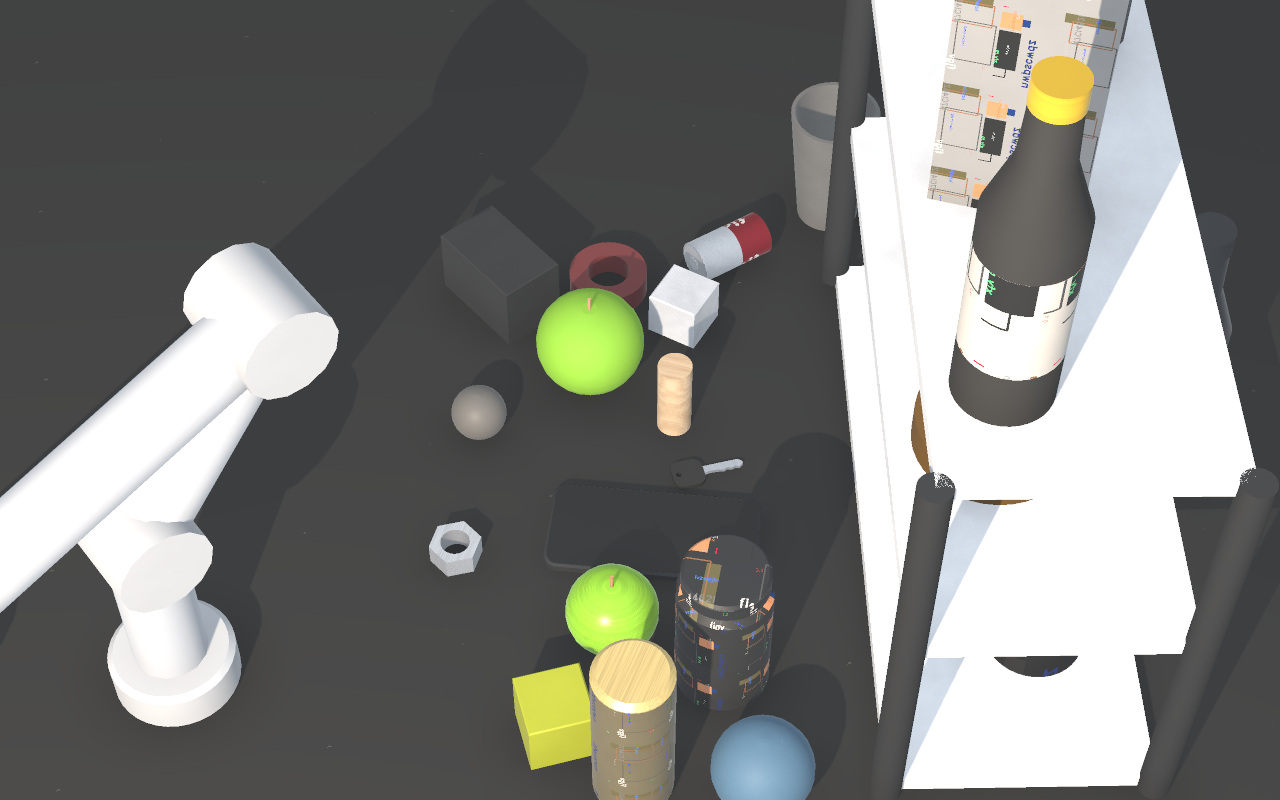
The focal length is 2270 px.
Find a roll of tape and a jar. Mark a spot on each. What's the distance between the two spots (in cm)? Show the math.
Roll of tape: pixel (611, 262), depth ≈ 175.1 cm
Jar: pixel (724, 622), depth ≈ 142.9 cm
Difference in the image plane ≈ 25.7 cm
Depth difference = 175.1 - 142.9 = 32.2 cm
Distance = sqrt(difference in the image plane^2 + depth difference^2) = sqrt(25.7^2 + 32.2^2) = 41.2 cm
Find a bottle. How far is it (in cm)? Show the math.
Position in the image: (1027, 258)
Opposite edges: (973, 229), (1087, 252)
Size in pixels = sqrt((1087 - 973)^2 + (252 - 229)^2) = 116 px
Physical size ≈ 5.8 cm
Depth = focal length * physical size / size in pixels = 2270 * 5.8 / 116 = 113.5 cm
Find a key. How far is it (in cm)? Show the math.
Position in the image: (698, 472)
Opposite edges: (672, 477), (742, 463)
Size in pixels = sqrt((742 - 672)^2 + (477 - 463)^2) = 71 px
Physical size ≈ 5.1 cm
Depth = focal length * physical size / size in pixels = 2270 * 5.1 / 71 = 163.1 cm
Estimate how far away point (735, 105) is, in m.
1.877
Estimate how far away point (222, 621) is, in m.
1.514
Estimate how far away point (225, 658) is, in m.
1.496
